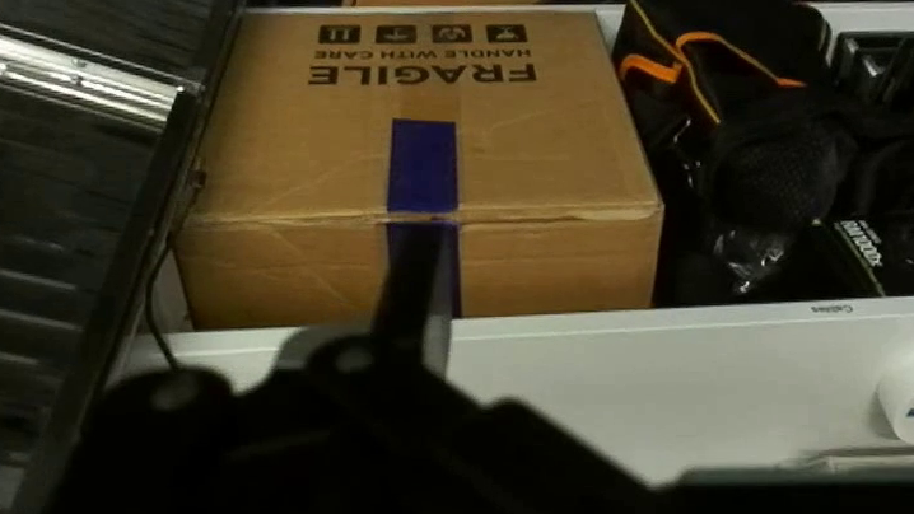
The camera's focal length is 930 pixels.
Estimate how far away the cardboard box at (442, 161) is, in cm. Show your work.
True span ≈ 29.4 cm
Edge pixels: (206, 172), (641, 152)
Span in pixels = √((641 - 206)² + (172 - 152)²) = 435 px
Depth = focal length × true span / span in pixels = 930 × 29.4 / 435 = 62.9 cm
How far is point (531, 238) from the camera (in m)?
0.61
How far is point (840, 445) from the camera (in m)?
0.64
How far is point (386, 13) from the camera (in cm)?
80.9
